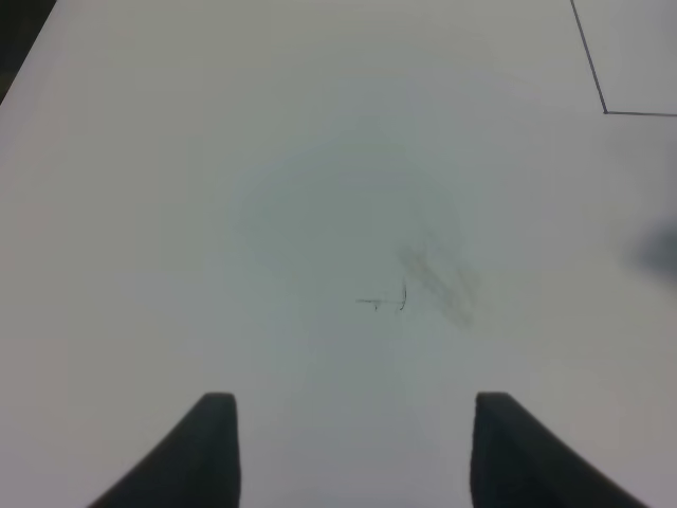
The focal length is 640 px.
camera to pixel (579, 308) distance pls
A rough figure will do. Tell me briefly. 41 centimeters.
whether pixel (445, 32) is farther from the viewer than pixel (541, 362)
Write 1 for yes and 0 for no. 1
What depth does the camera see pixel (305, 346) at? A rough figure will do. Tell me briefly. Maybe 39 centimeters.
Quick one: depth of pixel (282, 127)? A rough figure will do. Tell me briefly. Around 50 centimeters.
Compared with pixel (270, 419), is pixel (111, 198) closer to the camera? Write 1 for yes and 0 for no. 0
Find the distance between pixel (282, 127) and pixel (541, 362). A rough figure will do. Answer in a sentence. It's about 26 centimeters.
